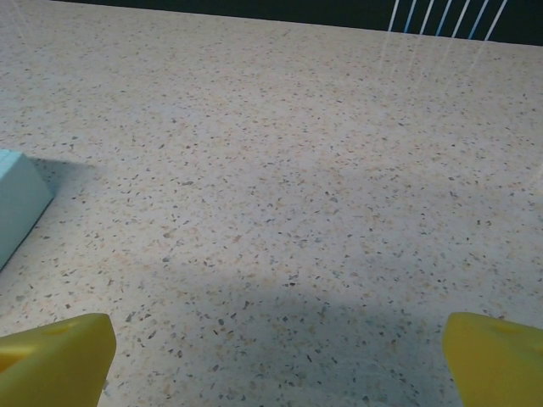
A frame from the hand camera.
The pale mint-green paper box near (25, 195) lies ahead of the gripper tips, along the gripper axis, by 4.3in.
